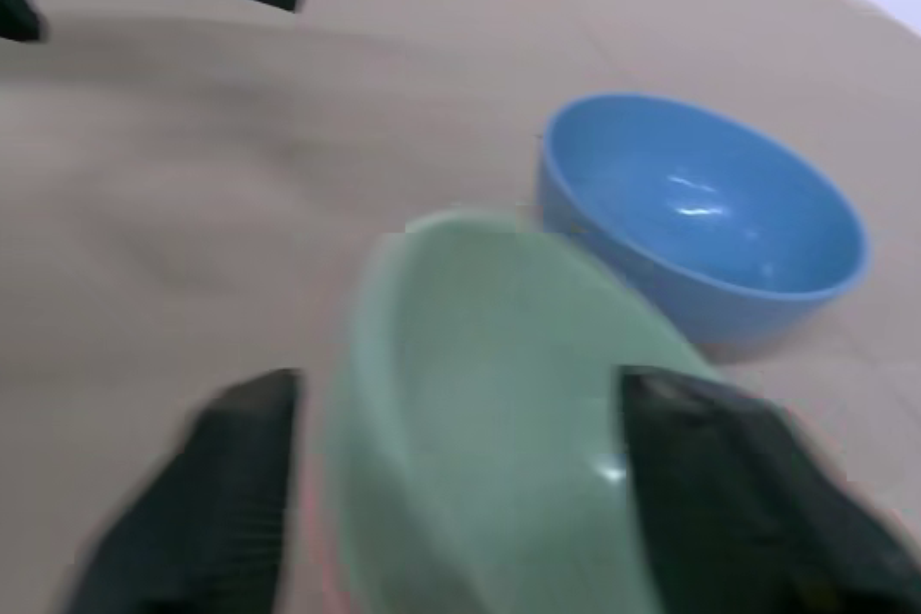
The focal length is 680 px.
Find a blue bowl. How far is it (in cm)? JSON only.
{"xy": [737, 238], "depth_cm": 31.6}
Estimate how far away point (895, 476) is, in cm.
26.2
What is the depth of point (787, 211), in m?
0.307
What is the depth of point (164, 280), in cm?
25.8
